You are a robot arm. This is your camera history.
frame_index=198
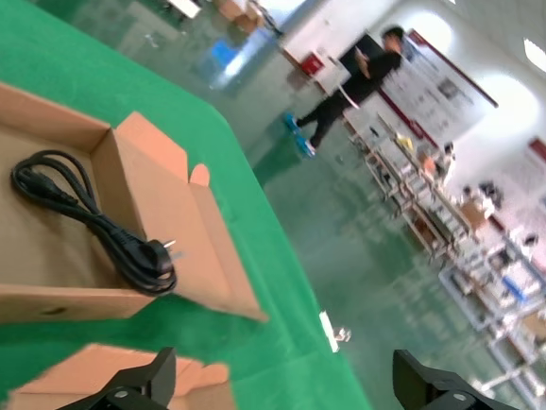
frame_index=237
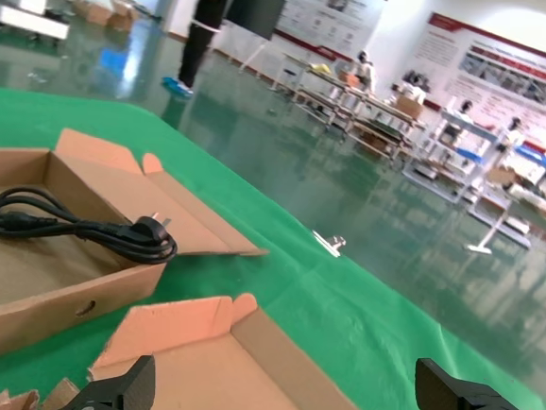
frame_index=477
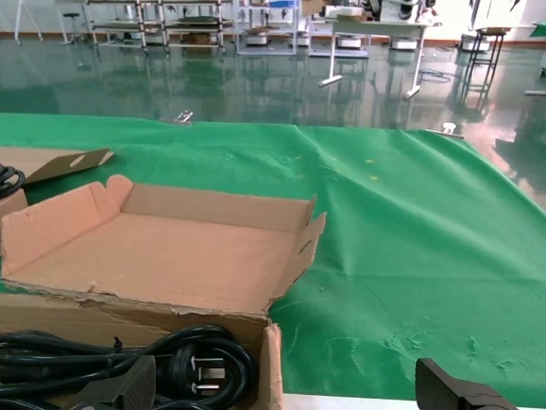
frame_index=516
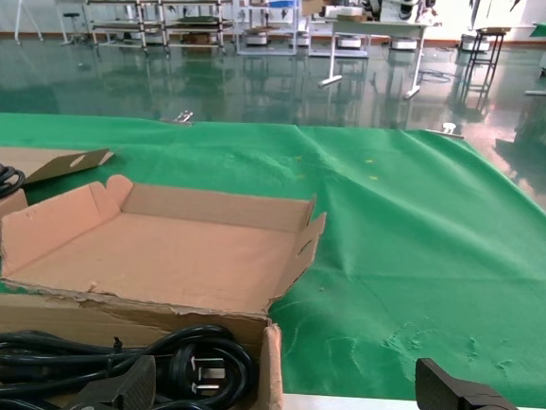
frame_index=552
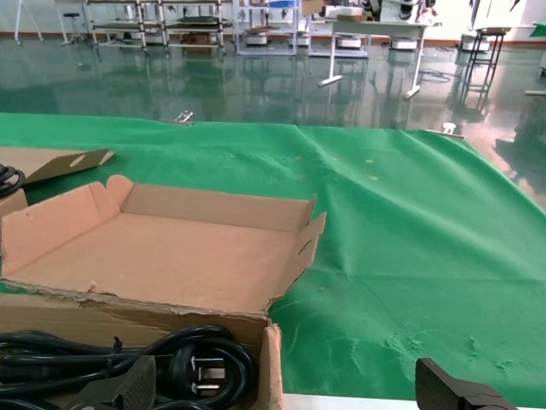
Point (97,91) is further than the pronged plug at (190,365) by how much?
By about 3.47 m.
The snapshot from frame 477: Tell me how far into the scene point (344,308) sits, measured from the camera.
0.32 m from the camera.
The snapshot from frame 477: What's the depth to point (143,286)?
Point (143,286) sits about 0.31 m away.
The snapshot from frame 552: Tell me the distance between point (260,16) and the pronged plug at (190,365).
Close to 5.13 m.
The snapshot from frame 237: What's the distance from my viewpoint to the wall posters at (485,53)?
4.84 m or so.
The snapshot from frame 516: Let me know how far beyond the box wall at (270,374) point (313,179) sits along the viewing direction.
Around 0.32 m deeper.
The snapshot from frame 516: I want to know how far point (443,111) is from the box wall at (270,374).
Around 3.26 m, point to point.
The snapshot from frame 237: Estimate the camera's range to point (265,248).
Roughly 0.60 m from the viewpoint.
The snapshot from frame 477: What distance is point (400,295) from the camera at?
Estimated at 0.34 m.
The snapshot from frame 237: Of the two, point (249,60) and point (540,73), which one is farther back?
Probably point (249,60).
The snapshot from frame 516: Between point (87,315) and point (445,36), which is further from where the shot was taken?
Point (445,36), I'd say.
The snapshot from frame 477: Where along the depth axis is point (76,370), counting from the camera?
Maybe 0.25 m.
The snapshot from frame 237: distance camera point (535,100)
I'd say 4.57 m.
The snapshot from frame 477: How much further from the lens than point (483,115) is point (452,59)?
1.42 m.
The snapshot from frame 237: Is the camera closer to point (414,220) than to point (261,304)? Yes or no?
no
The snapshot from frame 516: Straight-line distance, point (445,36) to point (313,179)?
About 4.93 m apart.
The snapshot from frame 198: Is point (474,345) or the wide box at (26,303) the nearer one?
Looks like the wide box at (26,303).
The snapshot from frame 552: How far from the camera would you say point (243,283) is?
Around 0.32 m.
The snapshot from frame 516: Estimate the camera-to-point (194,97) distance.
3.48 m from the camera.
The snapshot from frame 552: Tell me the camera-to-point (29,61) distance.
The camera is 4.63 m from point (29,61).
